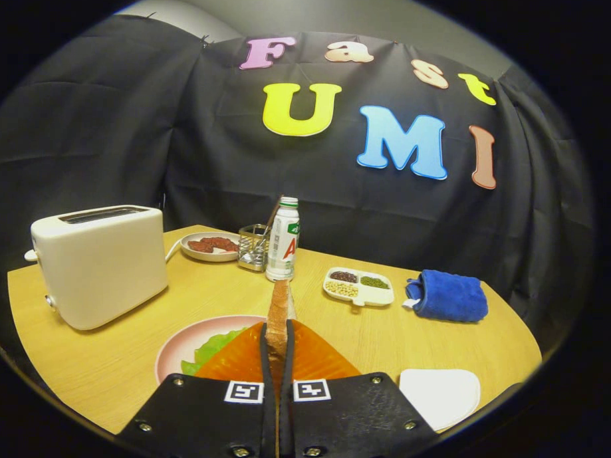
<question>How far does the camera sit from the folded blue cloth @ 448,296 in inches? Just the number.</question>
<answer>14.4</answer>
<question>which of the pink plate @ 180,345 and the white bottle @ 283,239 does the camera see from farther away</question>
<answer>white bottle</answer>
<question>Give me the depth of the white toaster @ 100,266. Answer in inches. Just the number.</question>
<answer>7.3</answer>
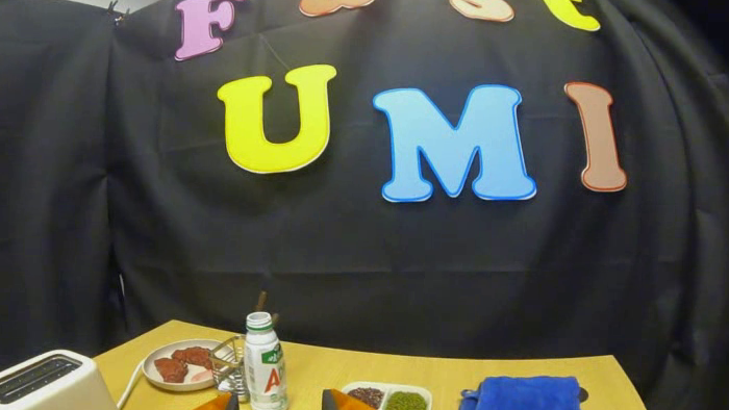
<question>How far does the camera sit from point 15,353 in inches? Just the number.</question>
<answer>18.8</answer>
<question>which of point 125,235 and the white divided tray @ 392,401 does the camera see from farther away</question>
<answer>point 125,235</answer>
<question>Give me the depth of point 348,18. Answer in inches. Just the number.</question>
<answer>31.1</answer>
